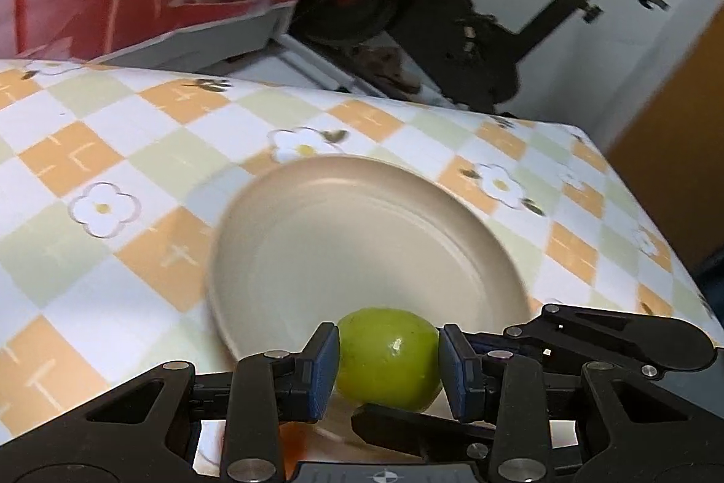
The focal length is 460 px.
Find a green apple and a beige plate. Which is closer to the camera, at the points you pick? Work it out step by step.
Green apple: at (388, 368), depth ≈ 15.3 cm
Beige plate: at (335, 240), depth ≈ 28.3 cm
Comparison: 15.3 < 28.3
Closer: green apple
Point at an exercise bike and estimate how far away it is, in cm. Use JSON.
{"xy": [458, 13], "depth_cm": 103.6}
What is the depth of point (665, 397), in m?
0.07
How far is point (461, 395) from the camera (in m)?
0.10
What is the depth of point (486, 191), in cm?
39.7
